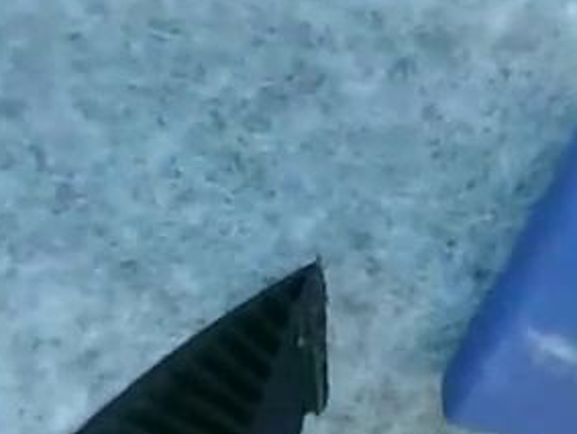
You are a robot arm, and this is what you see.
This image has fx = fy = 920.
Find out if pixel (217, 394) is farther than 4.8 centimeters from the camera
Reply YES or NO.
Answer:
YES
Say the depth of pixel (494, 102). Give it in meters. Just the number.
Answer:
0.108
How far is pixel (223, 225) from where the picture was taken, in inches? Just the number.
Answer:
4.8
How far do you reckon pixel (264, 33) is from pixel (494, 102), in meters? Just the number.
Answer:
0.029
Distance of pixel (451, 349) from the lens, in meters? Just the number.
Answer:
0.130
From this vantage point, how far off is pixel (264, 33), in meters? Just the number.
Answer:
0.106
